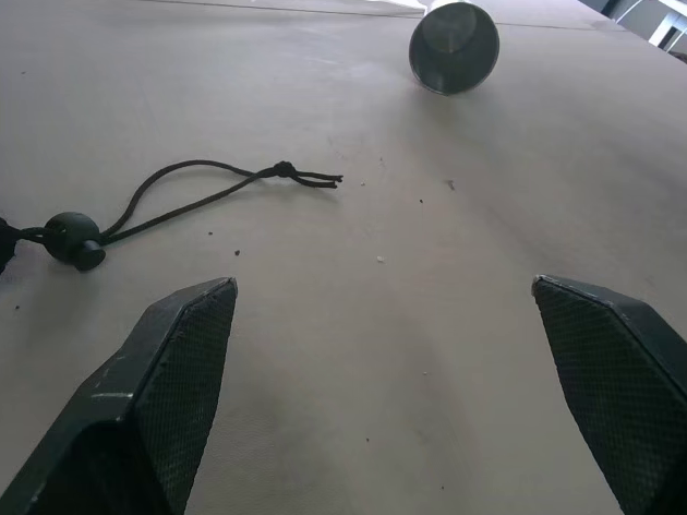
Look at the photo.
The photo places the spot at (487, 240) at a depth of 20.6 centimeters.
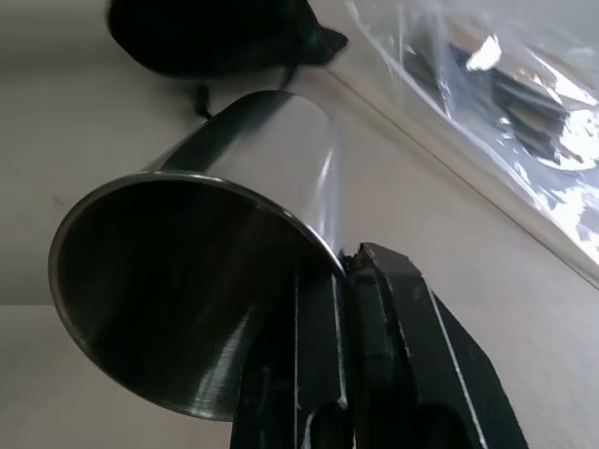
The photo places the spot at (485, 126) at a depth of 32.4 centimeters.
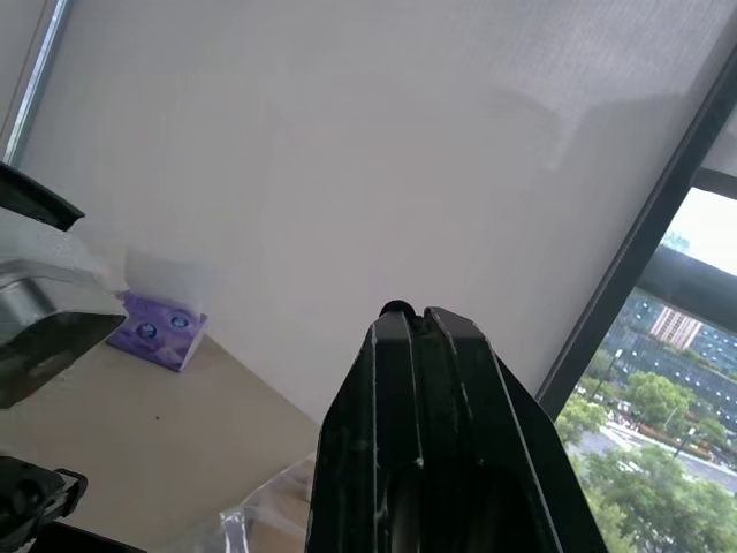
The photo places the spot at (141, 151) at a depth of 82.1 centimeters.
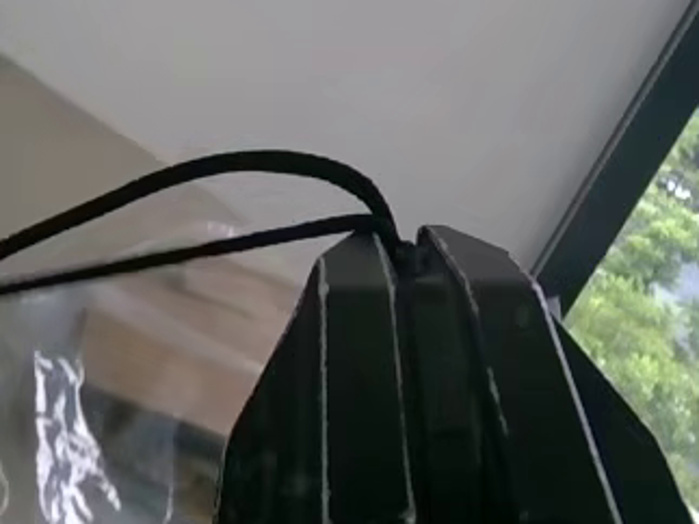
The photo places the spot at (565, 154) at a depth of 81.3 centimeters.
